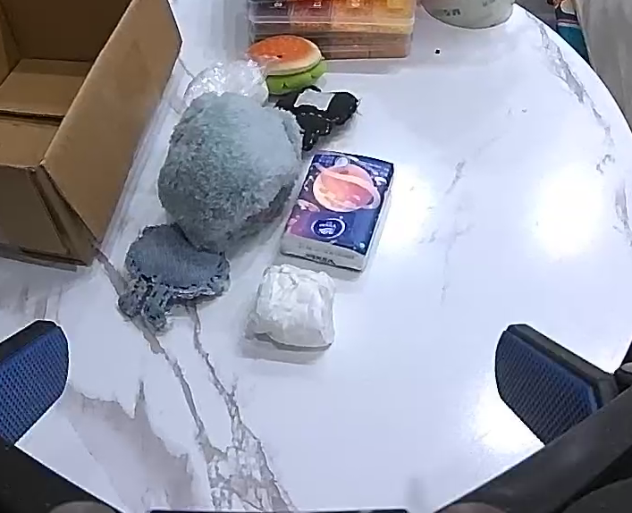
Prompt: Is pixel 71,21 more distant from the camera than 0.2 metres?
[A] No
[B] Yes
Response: B

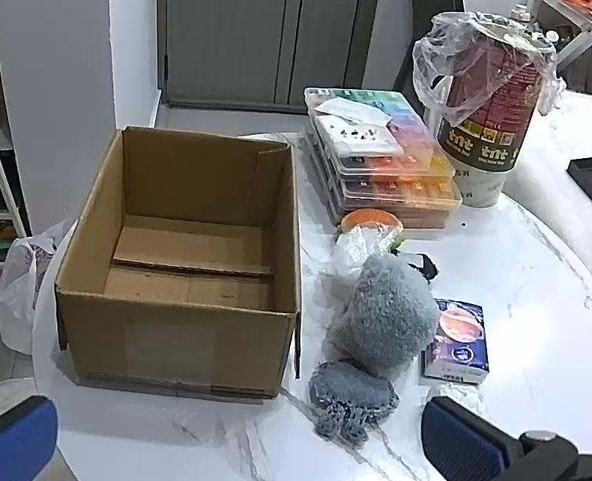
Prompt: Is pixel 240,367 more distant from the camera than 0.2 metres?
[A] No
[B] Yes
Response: B

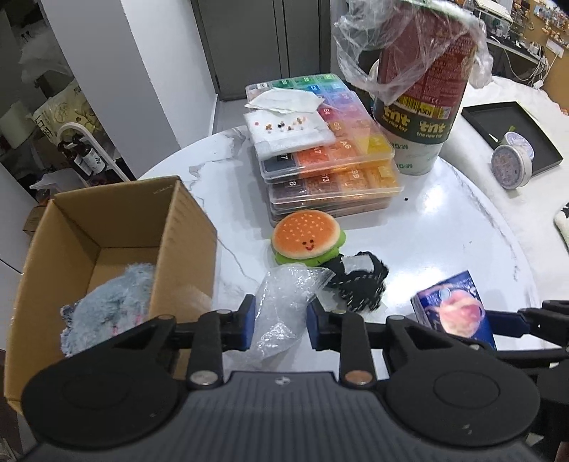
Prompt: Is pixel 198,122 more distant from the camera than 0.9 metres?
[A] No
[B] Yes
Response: B

